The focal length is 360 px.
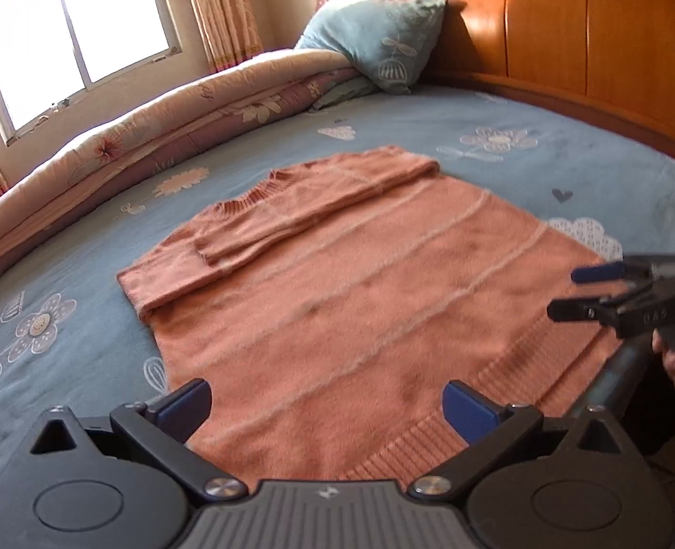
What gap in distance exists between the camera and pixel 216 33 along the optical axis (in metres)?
1.886

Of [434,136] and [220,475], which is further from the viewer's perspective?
[434,136]

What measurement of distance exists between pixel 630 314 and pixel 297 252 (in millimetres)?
369

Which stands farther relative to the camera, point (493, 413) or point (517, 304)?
point (517, 304)

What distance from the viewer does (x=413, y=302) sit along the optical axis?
1.103 ft

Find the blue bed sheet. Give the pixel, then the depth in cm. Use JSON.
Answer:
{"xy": [546, 166], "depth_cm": 52.3}

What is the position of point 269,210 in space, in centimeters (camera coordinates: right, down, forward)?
(-10.1, -9.7, 52.2)

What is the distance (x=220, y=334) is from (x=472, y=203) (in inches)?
14.03

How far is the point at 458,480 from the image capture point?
5.8 cm

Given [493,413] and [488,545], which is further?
[493,413]

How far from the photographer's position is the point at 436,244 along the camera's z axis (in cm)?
40.1

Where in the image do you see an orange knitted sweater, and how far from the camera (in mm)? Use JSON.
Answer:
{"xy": [332, 282], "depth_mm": 384}

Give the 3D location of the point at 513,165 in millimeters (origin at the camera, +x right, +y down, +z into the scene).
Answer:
(303, -191, 542)

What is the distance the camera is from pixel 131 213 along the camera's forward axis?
708 mm

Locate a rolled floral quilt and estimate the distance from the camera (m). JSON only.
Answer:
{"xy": [150, 134], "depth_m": 0.850}

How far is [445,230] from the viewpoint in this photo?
417 mm

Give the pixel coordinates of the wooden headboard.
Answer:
(594, 48)

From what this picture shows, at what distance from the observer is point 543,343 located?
0.274m

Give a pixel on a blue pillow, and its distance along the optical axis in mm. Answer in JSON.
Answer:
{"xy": [379, 38], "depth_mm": 967}

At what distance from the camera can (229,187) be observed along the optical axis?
672mm

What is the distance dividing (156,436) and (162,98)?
1.072 m

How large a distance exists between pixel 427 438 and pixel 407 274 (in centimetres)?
18.3
